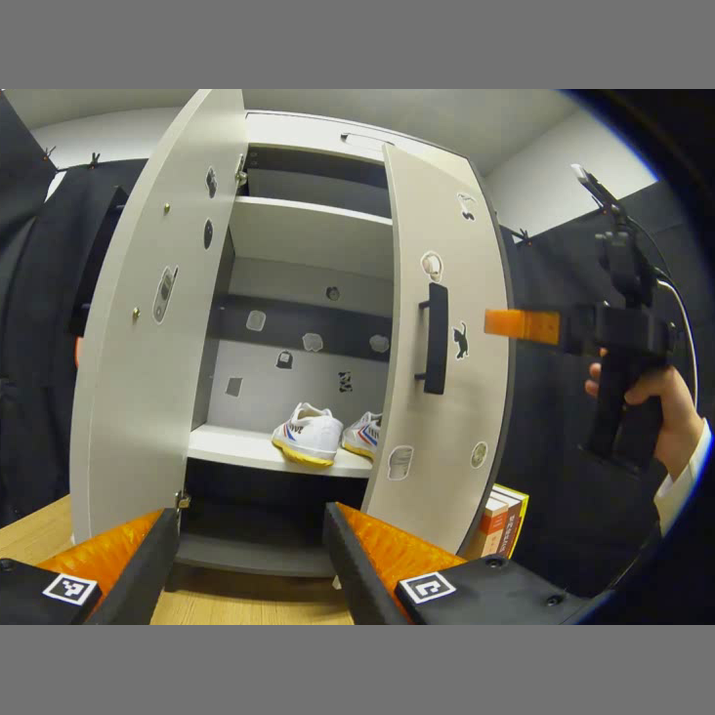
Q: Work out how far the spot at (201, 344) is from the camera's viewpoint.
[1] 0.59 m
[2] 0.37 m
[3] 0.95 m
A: 2
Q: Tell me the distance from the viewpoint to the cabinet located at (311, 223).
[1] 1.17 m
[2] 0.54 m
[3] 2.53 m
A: 2
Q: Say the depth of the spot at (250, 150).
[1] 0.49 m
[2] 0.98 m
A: 1
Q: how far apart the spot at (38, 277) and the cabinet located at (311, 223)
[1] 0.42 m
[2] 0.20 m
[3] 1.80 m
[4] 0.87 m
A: 4
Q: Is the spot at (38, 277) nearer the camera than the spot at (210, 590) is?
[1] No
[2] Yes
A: 1
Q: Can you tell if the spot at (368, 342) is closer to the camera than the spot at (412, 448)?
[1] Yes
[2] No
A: 2
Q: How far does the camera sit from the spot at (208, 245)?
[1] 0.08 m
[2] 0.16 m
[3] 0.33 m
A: 3
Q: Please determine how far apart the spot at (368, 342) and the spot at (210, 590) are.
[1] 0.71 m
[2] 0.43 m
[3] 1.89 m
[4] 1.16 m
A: 1
